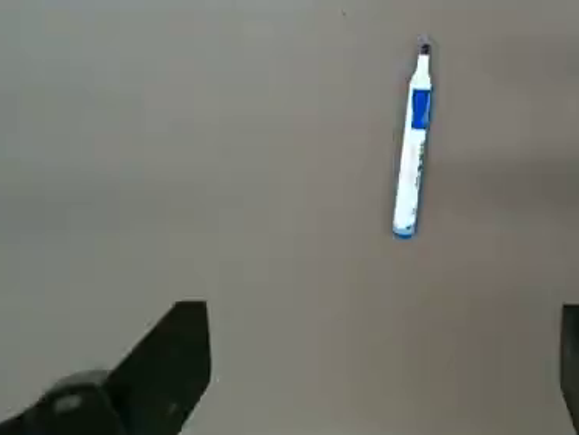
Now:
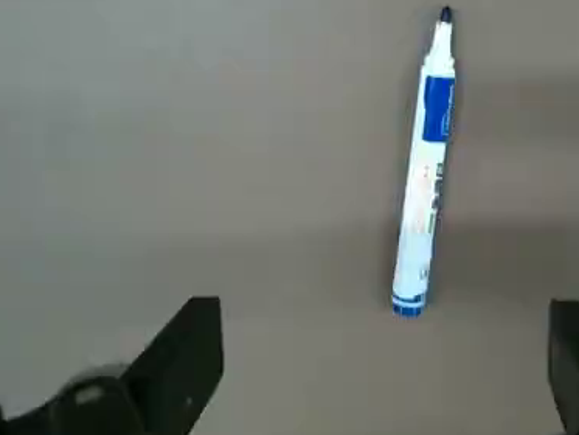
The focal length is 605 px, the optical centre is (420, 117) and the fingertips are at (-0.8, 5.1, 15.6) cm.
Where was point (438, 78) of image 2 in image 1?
[420, 90]
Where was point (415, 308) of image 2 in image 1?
[407, 234]
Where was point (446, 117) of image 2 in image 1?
[425, 114]
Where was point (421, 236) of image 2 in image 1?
[411, 187]
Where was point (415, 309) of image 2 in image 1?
[407, 235]
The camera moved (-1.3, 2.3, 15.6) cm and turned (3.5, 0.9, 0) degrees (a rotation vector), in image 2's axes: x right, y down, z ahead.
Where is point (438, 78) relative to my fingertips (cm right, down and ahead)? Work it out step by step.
Same point in image 1: (420, 90)
Lens distortion: small
Corrected for the turn = (420, 90) rotated by (-3.5, -0.9, 0) degrees = (410, 127)
Parallax in y = 127 - 78 = 49 px
Pixels from centre = 127 - 117 = 10 px
Depth = (focal length * move down - pixels from centre * move ahead) / parallax = (605 * 2.3 - 10 * 15.6) / 49 = (1391.5 - 156) / 49 = 1235.5 / 49 = 25.2 cm
Right of the camera = (x - centre x) * depth / focal length = (438 - 420) * 25.2 / 605 = 0.7 cm
Down from the camera = (y - centre y) * depth / focal length = (78 - 117) * 25.2 / 605 = -1.6 cm
Offset = (right, down, depth) - fingertips = (0.7, -1.6, 25.2) - (-0.8, 5.1, 15.6) = (1.5, -6.7, 9.6) cm
Would the fingertips close on that exact spot? no
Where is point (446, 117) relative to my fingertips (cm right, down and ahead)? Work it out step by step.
Same point in image 1: (425, 114)
Lens distortion: small
Corrected for the turn = (425, 114) rotated by (-3.5, -0.9, 0) degrees = (415, 151)
Parallax in y = 151 - 117 = 34 px
Pixels from centre = 151 - 117 = 34 px
Depth = (focal length * move down - pixels from centre * move ahead) / parallax = (605 * 2.3 - 34 * 15.6) / 34 = (1391.5 - 530.4) / 34 = 861.1 / 34 = 25.3 cm
Right of the camera = (x - centre x) * depth / focal length = (446 - 420) * 25.3 / 605 = 1.1 cm
Down from the camera = (y - centre y) * depth / focal length = (117 - 117) * 25.3 / 605 = 0.0 cm
Offset = (right, down, depth) - fingertips = (1.1, 0.0, 25.3) - (-0.8, 5.1, 15.6) = (1.9, -5.1, 9.7) cm
Would the fingertips close on that exact spot? no
